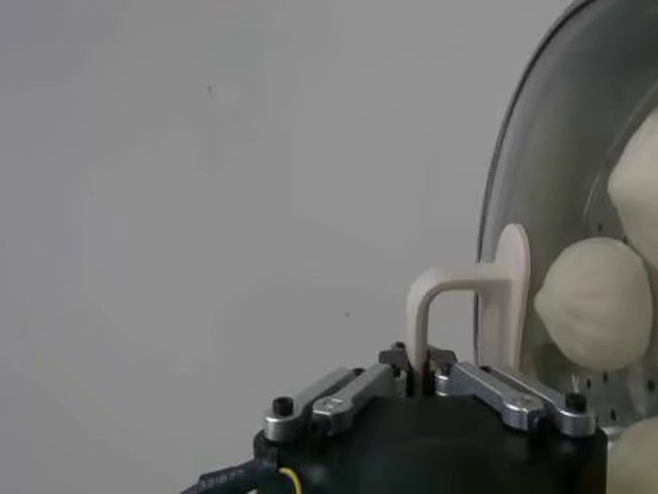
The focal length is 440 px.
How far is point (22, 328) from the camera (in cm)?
47.7
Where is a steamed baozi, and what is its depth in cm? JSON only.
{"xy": [592, 301], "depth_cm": 23.7}
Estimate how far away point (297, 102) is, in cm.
43.4
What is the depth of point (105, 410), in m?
0.496
